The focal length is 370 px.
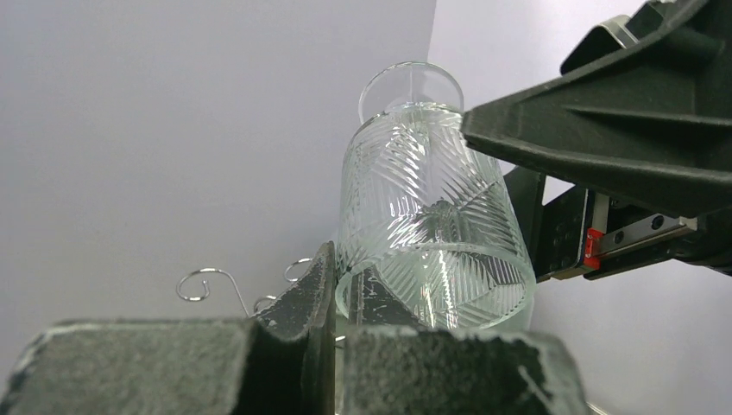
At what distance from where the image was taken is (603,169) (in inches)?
4.40

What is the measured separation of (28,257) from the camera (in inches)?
19.92

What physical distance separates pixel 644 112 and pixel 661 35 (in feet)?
0.11

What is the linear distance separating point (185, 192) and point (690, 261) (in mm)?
644

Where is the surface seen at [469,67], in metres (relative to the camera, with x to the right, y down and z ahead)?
(0.236, -0.321, 0.839)

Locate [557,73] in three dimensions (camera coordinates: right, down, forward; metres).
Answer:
(0.370, -0.262, 0.712)

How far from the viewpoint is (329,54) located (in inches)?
28.85

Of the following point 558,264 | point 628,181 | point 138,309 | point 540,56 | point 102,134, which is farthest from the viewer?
point 540,56

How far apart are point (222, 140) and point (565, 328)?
77.6 centimetres

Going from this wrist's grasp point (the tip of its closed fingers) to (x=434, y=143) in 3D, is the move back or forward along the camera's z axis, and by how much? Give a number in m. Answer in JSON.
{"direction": "back", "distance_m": 0.022}

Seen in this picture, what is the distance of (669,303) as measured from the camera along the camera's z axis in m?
0.65

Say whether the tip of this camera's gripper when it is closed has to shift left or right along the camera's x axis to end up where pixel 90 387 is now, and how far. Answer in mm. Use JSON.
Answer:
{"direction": "left", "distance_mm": 17}

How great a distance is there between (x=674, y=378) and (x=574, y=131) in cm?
79.3

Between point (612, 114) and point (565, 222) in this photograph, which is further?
point (565, 222)

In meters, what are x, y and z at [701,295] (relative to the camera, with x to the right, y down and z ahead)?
(0.559, 0.142, 0.613)

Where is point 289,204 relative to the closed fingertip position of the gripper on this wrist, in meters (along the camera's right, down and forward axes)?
(-0.152, -0.029, 0.631)

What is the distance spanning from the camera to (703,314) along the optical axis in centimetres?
61.4

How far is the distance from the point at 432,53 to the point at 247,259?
2.107 ft

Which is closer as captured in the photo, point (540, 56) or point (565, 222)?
point (565, 222)

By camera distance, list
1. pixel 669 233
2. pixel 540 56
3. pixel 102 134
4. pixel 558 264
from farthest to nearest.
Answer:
pixel 540 56 > pixel 102 134 > pixel 558 264 > pixel 669 233

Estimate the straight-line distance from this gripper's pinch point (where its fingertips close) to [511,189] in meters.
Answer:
0.13

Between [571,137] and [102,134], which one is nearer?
[571,137]

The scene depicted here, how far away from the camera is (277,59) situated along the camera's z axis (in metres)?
0.66

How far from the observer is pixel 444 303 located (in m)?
0.14

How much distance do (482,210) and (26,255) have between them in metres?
0.64

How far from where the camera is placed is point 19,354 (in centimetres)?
53.2

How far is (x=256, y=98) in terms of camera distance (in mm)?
663
